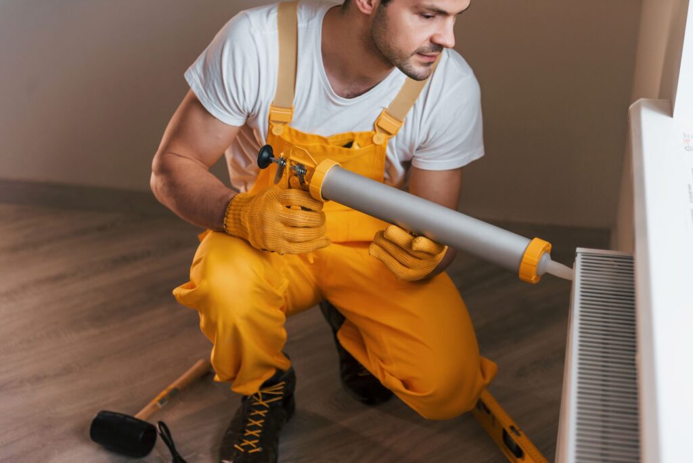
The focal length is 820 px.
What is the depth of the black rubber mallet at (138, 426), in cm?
159.9
